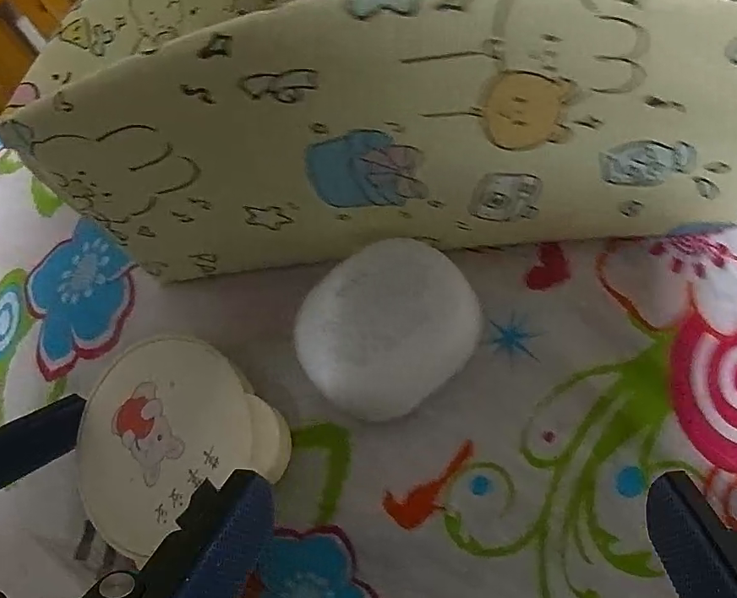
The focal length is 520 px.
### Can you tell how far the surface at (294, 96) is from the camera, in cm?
~10.2 centimeters.

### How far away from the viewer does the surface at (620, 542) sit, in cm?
~11.8 centimeters.

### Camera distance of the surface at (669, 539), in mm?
~86 millimeters.

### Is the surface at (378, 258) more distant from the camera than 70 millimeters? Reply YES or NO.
YES.

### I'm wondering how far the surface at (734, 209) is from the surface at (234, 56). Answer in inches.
~5.3 inches.

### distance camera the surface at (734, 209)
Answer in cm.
~12.1 centimeters.

